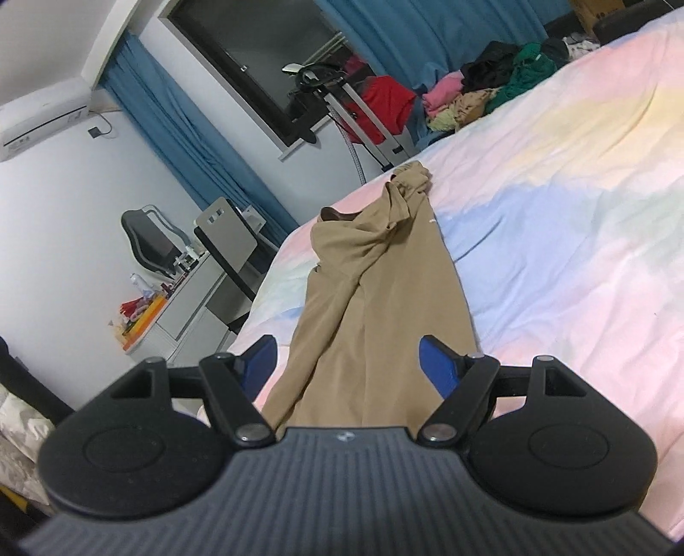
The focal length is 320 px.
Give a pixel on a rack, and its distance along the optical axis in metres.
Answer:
[368,110], 1.304 metres

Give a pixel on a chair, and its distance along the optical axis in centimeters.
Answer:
[229,237], 156.5 centimeters

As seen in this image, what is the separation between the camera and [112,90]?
1.652 m

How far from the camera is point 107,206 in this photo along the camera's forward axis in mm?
1473

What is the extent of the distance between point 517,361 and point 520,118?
0.504 meters

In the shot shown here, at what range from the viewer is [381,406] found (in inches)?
10.35

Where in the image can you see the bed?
(577,223)

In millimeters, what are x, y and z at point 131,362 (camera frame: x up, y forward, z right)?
(-479, 1263, -1082)

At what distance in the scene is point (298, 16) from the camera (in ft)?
4.860

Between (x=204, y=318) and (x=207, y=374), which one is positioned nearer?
(x=207, y=374)

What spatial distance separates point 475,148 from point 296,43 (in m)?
1.654

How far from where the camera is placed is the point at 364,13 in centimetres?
124.1

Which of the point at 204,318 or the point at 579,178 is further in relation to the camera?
the point at 204,318

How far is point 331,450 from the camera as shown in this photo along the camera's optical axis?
53 millimetres

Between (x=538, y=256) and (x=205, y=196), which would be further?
(x=205, y=196)

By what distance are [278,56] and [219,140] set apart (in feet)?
2.226

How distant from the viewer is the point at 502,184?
0.415 m

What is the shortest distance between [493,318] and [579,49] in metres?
1.436

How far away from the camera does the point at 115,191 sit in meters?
1.550

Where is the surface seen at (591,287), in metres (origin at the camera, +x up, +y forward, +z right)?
(-0.018, 0.212, 0.207)
